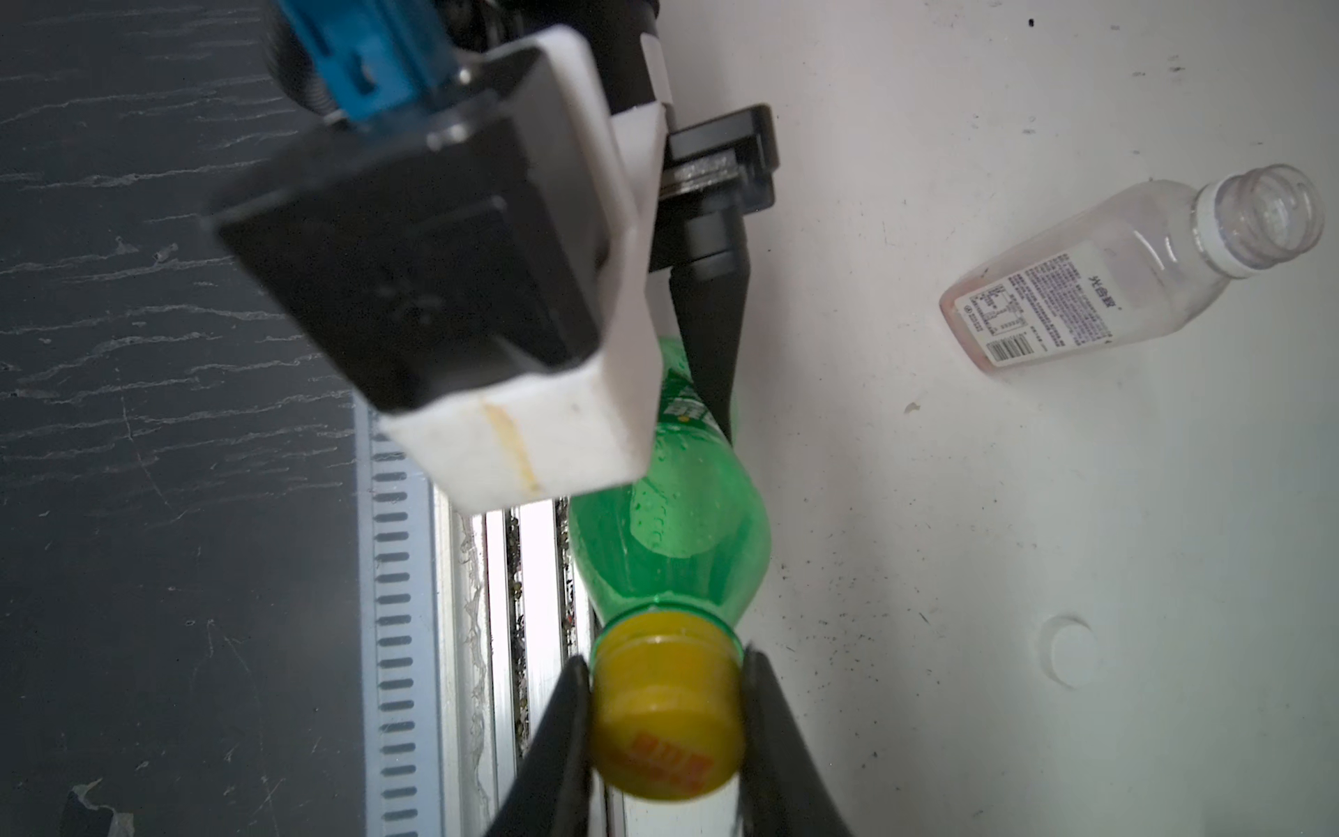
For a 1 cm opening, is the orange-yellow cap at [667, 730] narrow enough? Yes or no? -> no
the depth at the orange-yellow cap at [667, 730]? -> 7.9 cm
